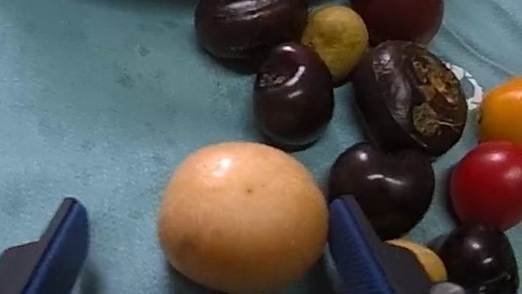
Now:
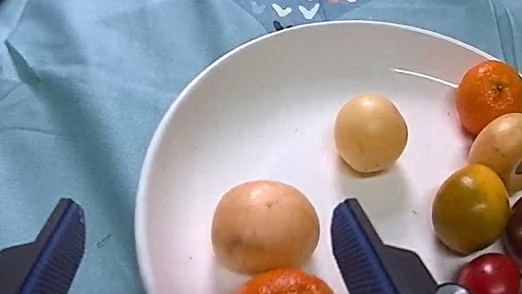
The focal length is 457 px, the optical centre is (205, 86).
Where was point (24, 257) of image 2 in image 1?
on the gripper
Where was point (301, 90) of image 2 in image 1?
out of view
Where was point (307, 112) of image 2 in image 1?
out of view
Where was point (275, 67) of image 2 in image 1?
out of view
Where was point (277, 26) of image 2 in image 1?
out of view
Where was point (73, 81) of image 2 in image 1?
out of view
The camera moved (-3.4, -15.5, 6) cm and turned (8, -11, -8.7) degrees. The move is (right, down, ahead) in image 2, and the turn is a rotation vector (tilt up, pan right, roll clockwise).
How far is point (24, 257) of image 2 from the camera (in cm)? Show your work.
In image 1: it moves with the camera, so can't triangulate
Depth ~ 8.9 cm
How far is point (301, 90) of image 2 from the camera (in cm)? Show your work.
In image 1: out of view, so can't triangulate
Depth ~ 26.0 cm
